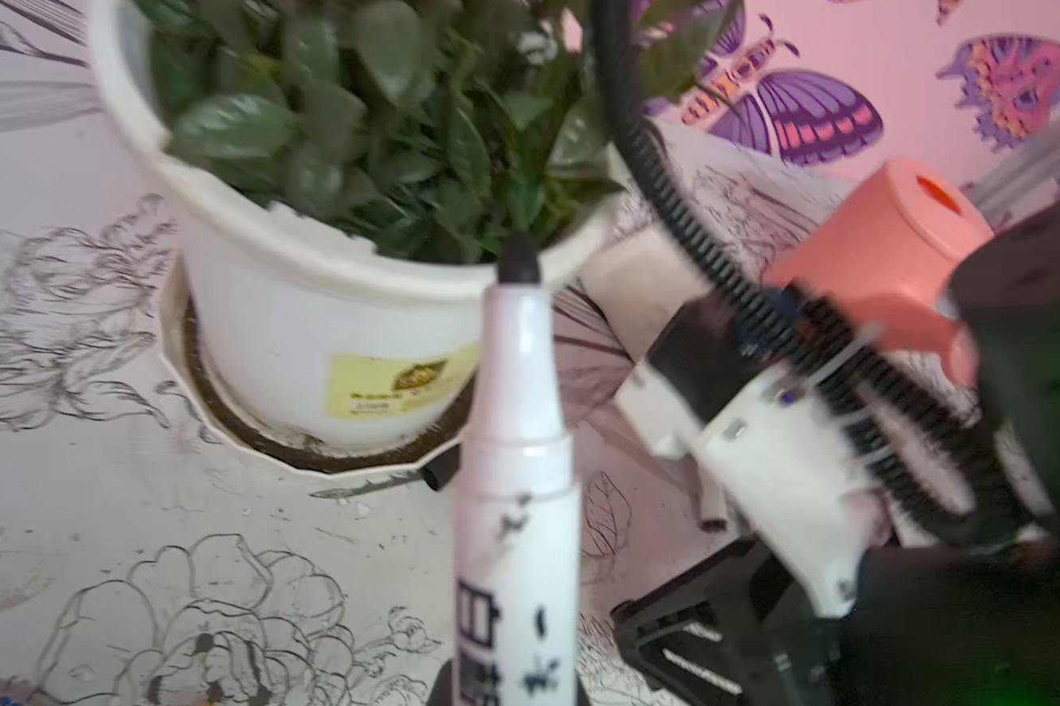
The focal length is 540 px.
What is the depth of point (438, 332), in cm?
17.4
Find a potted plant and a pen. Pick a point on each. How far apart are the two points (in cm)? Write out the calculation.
Potted plant: at (346, 88), depth ≈ 12.8 cm
Pen: at (517, 492), depth ≈ 5.1 cm
Gap across the image ≈ 8.4 cm
Depth gap = 12.8 − 5.1 = 7.7 cm
Total distance = √(gap across the image² + depth gap²) = √(8.4² + 7.7²) = 11.4 cm
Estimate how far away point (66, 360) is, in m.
0.233
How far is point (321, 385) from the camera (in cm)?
19.9
